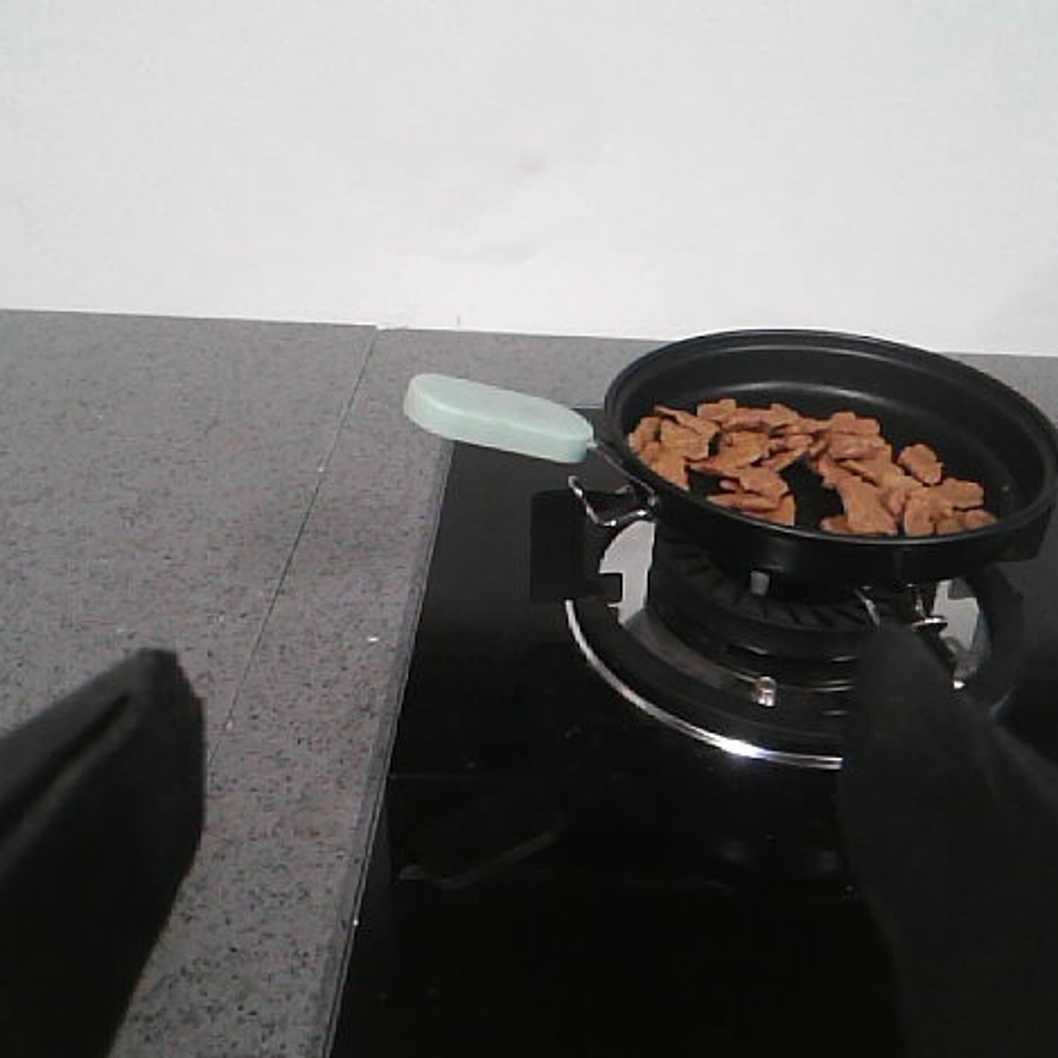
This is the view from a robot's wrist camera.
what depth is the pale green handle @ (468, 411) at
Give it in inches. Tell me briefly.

Looking through the camera, the pale green handle @ (468, 411) is about 13.6 in away.

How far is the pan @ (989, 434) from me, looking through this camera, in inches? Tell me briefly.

The pan @ (989, 434) has a depth from the camera of 17.3 in.

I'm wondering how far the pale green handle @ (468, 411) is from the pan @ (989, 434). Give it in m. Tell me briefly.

Measured in 3D, the distance from the pan @ (989, 434) to the pale green handle @ (468, 411) is 0.220 m.

